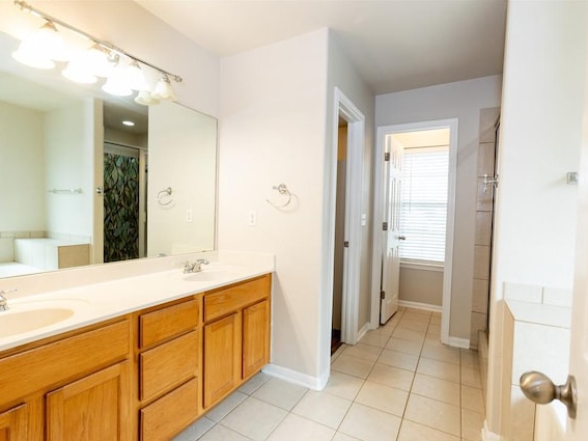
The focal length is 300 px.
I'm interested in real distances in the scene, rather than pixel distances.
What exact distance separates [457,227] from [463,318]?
2.83 feet

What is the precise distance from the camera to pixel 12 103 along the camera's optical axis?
1.40 m

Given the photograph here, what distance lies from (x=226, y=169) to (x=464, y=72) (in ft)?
7.34

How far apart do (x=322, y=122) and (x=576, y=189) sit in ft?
4.60

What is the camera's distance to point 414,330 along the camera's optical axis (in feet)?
10.8

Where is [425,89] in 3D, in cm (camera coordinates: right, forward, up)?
(130, 303, 129)

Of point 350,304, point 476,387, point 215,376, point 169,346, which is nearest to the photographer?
point 169,346

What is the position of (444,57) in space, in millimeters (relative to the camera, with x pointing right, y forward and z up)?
(1195, 2441, 1298)

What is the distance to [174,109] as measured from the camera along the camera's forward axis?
83.4 inches

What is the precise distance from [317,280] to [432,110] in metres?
2.12

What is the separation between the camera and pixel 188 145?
2.27 metres

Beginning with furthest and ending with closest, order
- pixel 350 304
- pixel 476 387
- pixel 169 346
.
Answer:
pixel 350 304 > pixel 476 387 > pixel 169 346

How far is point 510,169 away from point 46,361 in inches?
86.5

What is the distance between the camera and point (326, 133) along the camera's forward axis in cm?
209

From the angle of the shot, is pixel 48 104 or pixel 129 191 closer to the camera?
pixel 48 104

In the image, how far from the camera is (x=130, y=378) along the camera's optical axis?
130 cm

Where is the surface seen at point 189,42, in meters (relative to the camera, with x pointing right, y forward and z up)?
(-0.76, 2.17, 1.29)

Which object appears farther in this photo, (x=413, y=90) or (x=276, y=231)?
(x=413, y=90)

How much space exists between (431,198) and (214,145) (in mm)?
2961

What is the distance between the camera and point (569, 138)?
4.91 feet

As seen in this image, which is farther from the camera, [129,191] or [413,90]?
[413,90]

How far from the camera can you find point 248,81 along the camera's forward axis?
2.34m

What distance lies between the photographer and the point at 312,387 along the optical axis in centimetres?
214
